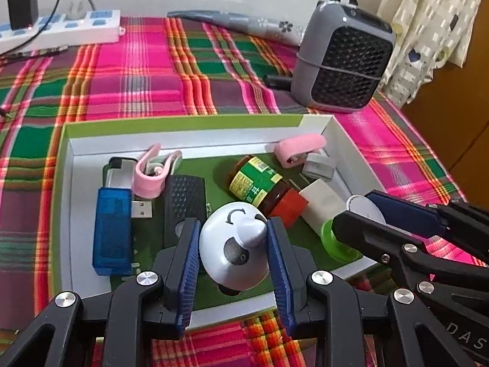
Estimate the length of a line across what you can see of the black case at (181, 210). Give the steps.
Physical span ≈ 2.7 cm
Edge pixels: (163, 210), (206, 210)
Span in pixels = 206 - 163 = 43 px
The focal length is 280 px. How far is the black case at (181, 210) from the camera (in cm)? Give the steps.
Distance = focal length · physical span / span in pixels = 280 · 2.7 / 43 = 17.6 cm
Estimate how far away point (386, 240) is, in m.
0.12
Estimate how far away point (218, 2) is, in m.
0.55
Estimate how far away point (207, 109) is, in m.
0.27
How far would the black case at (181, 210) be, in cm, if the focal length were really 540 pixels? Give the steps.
Distance = focal length · physical span / span in pixels = 540 · 2.7 / 43 = 33.9 cm
